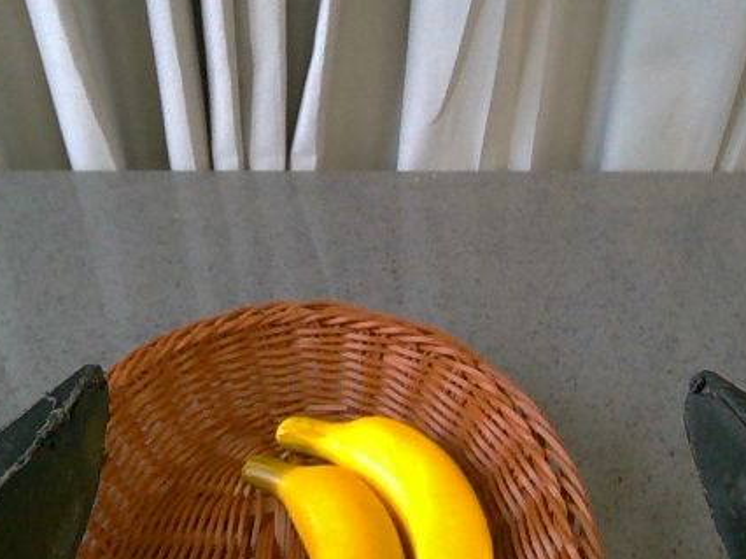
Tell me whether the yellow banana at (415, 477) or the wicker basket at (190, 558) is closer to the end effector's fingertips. the yellow banana
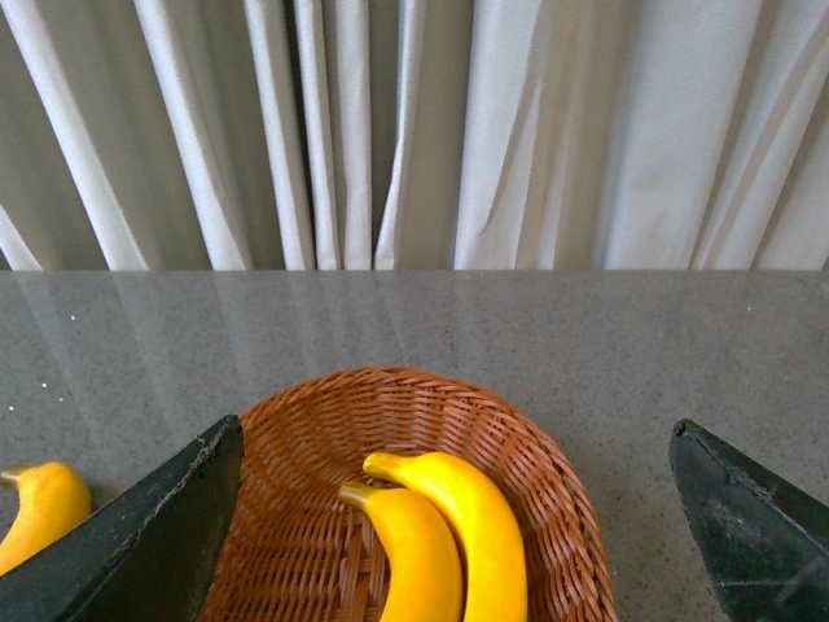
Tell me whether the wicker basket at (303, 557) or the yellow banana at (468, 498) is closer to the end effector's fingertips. the yellow banana
